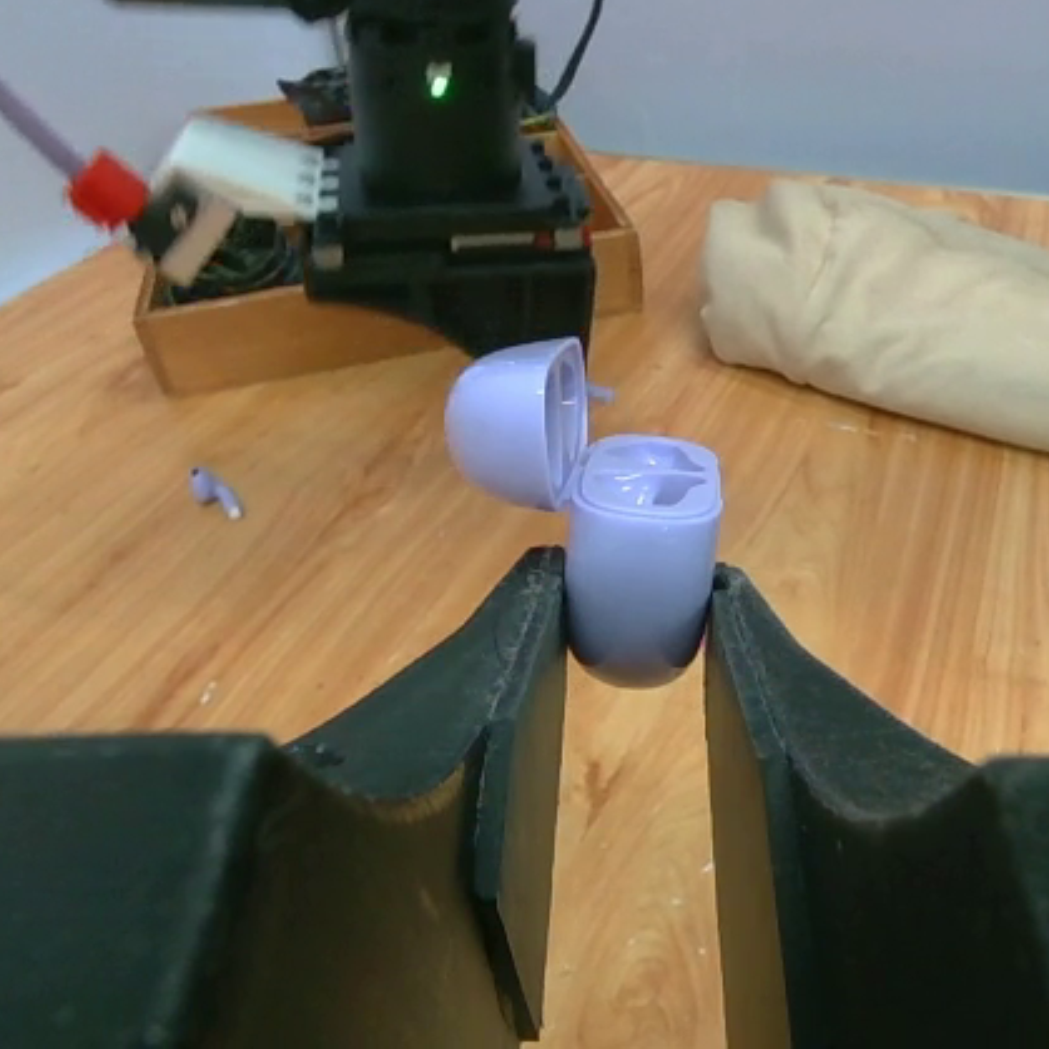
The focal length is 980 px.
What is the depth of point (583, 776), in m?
0.315
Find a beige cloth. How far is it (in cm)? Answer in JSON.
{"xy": [922, 314], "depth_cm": 46.8}
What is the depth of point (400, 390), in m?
0.506
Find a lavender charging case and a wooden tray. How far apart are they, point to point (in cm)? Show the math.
Lavender charging case: at (638, 495), depth ≈ 13.0 cm
Wooden tray: at (264, 335), depth ≈ 50.4 cm
Gap in the image plane ≈ 20.5 cm
Depth gap = 50.4 − 13.0 = 37.4 cm
Total distance = √(gap in the image plane² + depth gap²) = √(20.5² + 37.4²) = 42.6 cm
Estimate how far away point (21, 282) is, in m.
0.657
